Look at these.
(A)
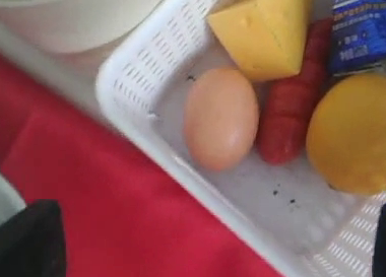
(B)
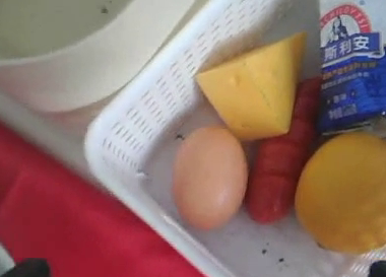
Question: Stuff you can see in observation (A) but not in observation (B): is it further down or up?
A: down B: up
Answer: A

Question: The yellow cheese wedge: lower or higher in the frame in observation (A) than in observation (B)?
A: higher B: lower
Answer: A

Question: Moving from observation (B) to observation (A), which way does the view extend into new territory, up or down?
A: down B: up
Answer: A

